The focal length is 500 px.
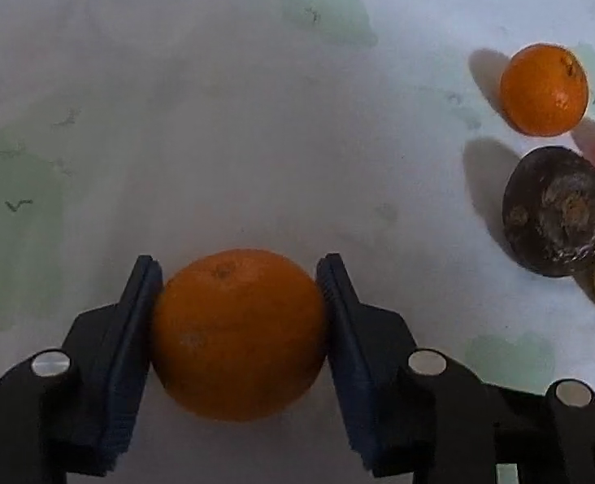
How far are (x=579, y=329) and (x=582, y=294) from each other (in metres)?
0.014

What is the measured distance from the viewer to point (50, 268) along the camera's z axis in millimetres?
129

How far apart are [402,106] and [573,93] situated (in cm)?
7.1

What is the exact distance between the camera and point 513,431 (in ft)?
0.238

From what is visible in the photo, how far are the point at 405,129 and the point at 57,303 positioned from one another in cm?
13.1

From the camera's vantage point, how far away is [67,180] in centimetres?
14.3

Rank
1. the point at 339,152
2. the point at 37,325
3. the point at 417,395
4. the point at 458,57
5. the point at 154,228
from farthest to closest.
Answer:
the point at 458,57
the point at 339,152
the point at 154,228
the point at 37,325
the point at 417,395

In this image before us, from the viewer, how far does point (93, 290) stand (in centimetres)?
12.8

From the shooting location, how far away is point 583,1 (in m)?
0.268

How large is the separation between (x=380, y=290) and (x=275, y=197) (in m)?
0.043

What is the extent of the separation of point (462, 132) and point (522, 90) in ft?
0.099

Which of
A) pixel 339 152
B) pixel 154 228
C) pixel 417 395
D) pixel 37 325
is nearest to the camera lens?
pixel 417 395

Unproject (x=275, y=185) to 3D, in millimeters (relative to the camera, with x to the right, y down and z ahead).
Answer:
(-7, -18, 156)

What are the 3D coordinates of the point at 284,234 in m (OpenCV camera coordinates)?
(-0.004, -0.002, 0.148)

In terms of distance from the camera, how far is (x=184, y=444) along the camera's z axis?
11.4 cm

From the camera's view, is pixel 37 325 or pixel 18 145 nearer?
pixel 37 325

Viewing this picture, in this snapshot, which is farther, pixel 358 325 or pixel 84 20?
pixel 84 20

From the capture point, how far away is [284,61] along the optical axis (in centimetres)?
18.6

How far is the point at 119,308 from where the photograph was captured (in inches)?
3.69

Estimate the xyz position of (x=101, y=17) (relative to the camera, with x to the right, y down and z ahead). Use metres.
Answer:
(-0.082, -0.093, 0.183)

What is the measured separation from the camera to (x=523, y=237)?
5.80 inches

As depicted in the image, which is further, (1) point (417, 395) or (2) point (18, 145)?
(2) point (18, 145)
